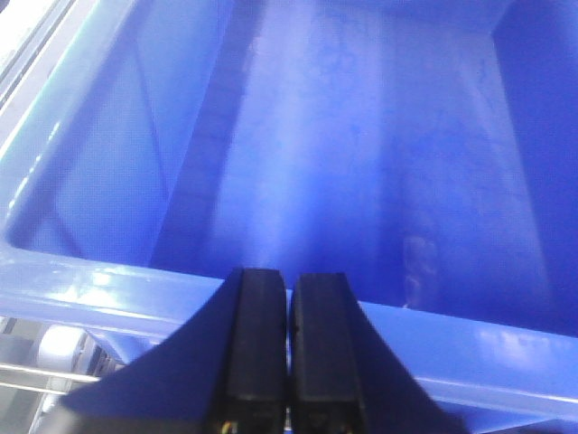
Q: what is distance between the spot at x=460, y=399 and the blue crate at x=379, y=181
A) 26.2 cm
B) 13.4 cm
A: A)
Q: If you stretched a string from the spot at x=142, y=290 straight to the spot at x=358, y=182, how long would it be?
A) 27.3 cm
B) 8.4 cm
C) 15.2 cm
A: A)
Q: How far back is the blue crate at x=379, y=181 relative to the spot at x=87, y=298, as seen by the camera?
A) 50.1 cm
B) 99.0 cm
C) 25.4 cm
A: C)
Q: Pick the farther one: the spot at x=460, y=399 or the spot at x=378, y=145.
A) the spot at x=460, y=399
B) the spot at x=378, y=145
A: B)
Q: What's the camera's distance to the spot at x=142, y=290?
A) 14.3 cm
B) 7.0 cm
A: A)
Q: Does the spot at x=21, y=353 lie farther from the camera than the spot at x=358, y=182?
A) No
B) Yes
A: A)
